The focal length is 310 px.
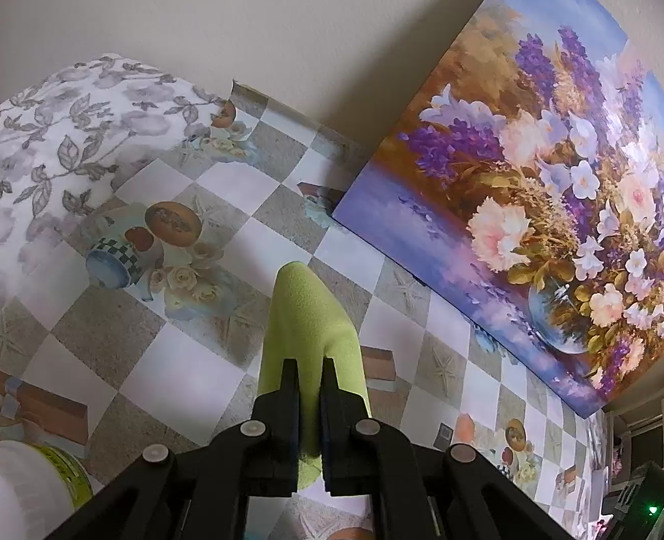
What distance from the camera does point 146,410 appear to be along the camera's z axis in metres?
0.158

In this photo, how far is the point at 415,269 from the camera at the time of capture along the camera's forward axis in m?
0.329

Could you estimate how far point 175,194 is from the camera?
0.251m

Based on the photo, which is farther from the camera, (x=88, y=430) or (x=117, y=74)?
(x=117, y=74)

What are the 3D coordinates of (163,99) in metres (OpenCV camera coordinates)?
(-0.209, -0.224, 0.312)

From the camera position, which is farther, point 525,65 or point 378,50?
point 378,50

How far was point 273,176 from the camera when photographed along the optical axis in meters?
0.319

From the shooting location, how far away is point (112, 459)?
0.129m

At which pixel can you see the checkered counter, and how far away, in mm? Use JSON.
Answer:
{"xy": [184, 193], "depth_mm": 256}

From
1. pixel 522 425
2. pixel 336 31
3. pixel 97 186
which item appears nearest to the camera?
pixel 97 186

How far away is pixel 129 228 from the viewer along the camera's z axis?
21.3 centimetres

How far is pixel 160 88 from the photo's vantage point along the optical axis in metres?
0.321

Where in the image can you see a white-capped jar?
(2, 492)

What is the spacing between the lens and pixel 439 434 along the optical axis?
0.809 ft

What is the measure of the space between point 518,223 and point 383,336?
0.183 m

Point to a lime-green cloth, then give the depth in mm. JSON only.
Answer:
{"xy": [307, 324], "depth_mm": 116}

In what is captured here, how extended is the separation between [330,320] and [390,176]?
20.4 cm

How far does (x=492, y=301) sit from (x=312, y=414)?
30.2 cm

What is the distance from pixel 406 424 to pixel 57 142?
1.471 feet

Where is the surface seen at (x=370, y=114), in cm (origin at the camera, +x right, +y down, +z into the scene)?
(5.1, -19.3, 34.9)
